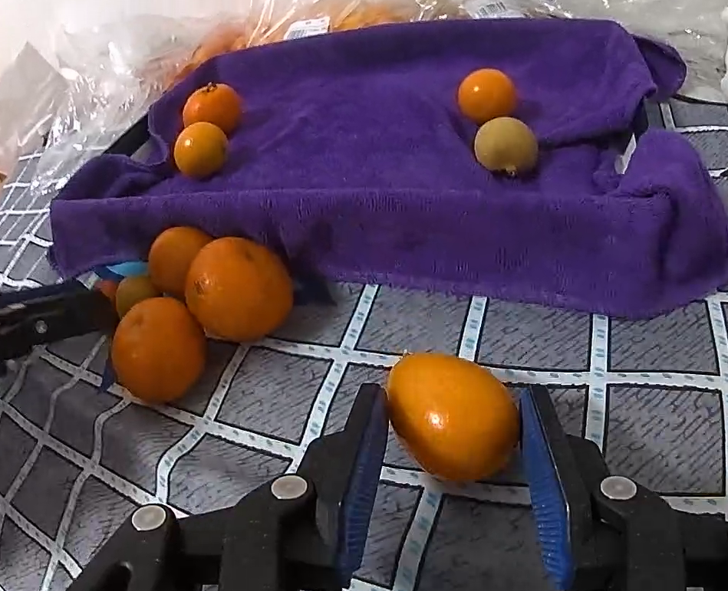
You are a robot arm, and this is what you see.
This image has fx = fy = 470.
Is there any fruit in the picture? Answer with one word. Yes
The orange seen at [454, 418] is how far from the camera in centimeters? The orange seen at [454, 418] sits about 10.8 cm away.
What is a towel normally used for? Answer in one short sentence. A towel is normally used for drying things.
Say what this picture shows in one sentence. A gripper with blue-lined fingers is around an orange fruit on a grey checked cloth, with more round fruit nearby and on a purple cloth behind it.
